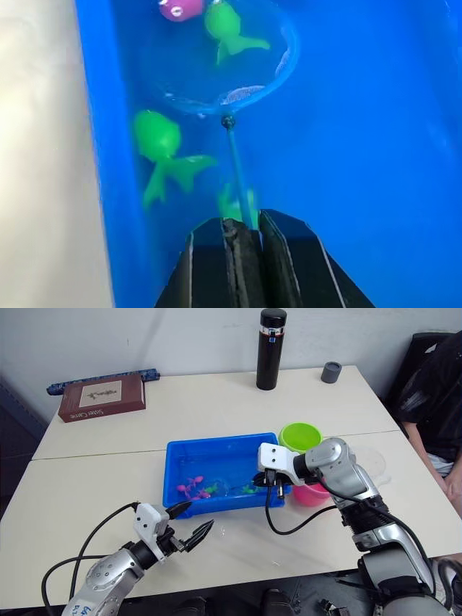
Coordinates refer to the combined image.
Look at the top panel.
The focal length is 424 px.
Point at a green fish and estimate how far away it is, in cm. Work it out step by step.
Position in the image: (229, 26)
Opposite edges: (225, 0), (241, 51)
Size in pixels = sqrt((241 - 225)^2 + (51 - 0)^2) = 53 px
Actual size ≈ 2.3 cm
Depth = focal length * actual size / size in pixels = 424 * 2.3 / 53 = 18.4 cm
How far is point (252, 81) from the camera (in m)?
0.177
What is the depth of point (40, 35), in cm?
21.7
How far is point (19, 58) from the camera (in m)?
0.214
